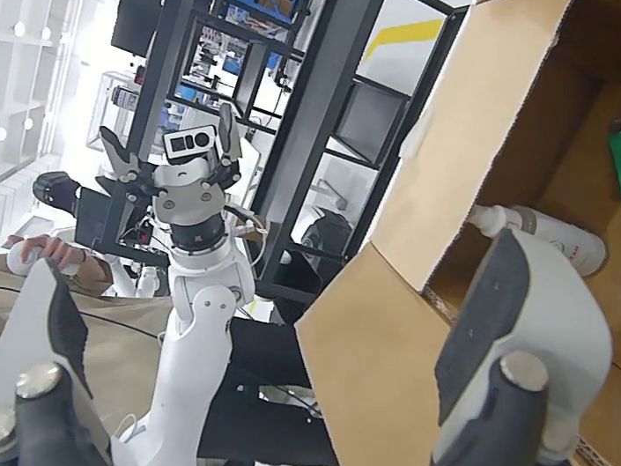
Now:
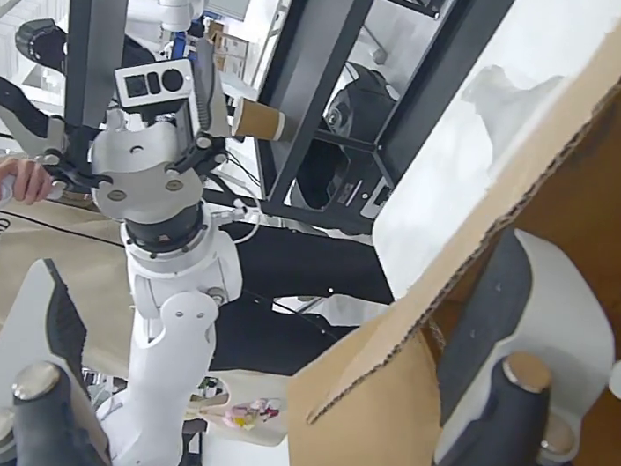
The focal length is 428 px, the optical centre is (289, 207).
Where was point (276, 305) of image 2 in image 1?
[262, 393]
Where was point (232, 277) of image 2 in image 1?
[247, 281]
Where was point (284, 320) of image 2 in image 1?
[270, 407]
